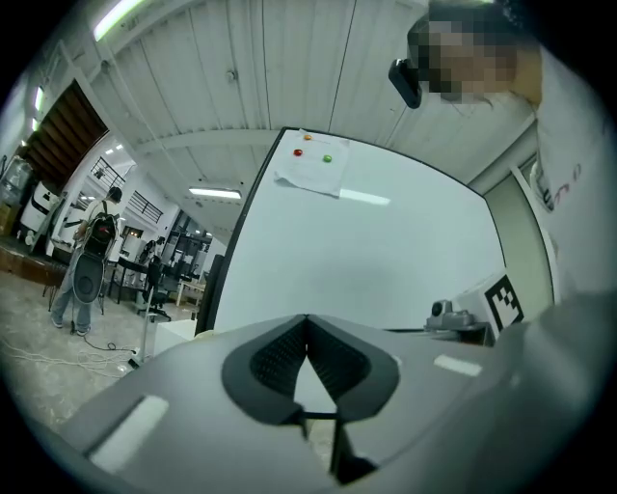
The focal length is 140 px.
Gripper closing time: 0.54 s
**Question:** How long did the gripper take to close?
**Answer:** 0.54 seconds

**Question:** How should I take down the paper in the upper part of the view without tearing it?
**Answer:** Hold the sheet steady and lift off the small coloured round pieces first, rather than pulling on the paper.

**Question:** Estimate the distance between the camera and the whiteboard at (x=366, y=261).
**Answer:** Roughly 31.1 centimeters.

**Question:** At what distance from the camera does the spot at pixel (x=262, y=229) appear?
**Answer:** Roughly 32.2 centimeters.

**Question:** What's the as-the-crow-flies distance from the spot at pixel (x=203, y=230) to the spot at pixel (x=383, y=145)?
**Answer:** Roughly 477.1 centimeters.

**Question:** Quick sanity check: the spot at pixel (x=273, y=281) more than 10 centimeters out from the camera?
**Answer:** Yes.

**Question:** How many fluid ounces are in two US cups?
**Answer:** 16 fluid ounces

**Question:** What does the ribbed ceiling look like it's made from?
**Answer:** It seems to be made of white-painted metal panels.

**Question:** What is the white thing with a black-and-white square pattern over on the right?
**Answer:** It looks like a fiducial marker, the kind cameras use for tracking position.

